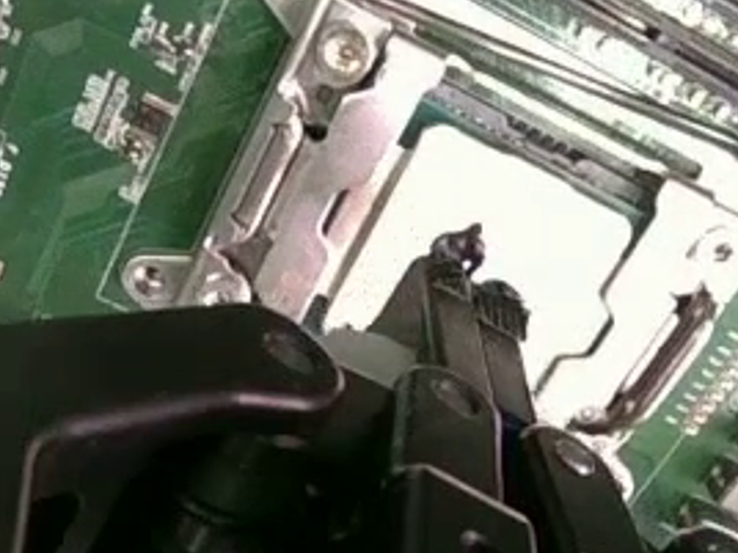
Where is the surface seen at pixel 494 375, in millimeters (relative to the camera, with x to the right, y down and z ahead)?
(16, 13, 141)

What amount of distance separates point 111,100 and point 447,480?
10.4 centimetres

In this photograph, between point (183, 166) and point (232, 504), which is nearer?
point (232, 504)

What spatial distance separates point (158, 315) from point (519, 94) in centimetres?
8.6

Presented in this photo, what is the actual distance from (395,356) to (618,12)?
6.9 centimetres

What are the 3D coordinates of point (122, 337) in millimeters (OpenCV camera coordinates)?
(-23, 6, 101)

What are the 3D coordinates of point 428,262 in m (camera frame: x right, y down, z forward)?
(0.009, -0.002, 0.161)

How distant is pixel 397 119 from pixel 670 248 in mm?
50

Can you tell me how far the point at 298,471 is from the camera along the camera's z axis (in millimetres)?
107

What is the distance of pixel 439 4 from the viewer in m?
0.168

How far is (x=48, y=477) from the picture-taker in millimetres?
85

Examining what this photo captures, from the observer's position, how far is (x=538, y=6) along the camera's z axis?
16.9cm

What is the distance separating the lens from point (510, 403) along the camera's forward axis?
0.137 meters

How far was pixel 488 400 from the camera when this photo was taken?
13.1 centimetres

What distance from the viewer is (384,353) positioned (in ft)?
0.448

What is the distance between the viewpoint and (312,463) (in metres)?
0.108

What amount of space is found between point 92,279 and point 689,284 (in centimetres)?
10.3

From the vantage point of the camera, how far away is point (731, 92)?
0.571 feet

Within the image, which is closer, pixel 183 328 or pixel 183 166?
pixel 183 328

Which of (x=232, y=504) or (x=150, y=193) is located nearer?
(x=232, y=504)

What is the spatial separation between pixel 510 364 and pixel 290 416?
4.9 cm
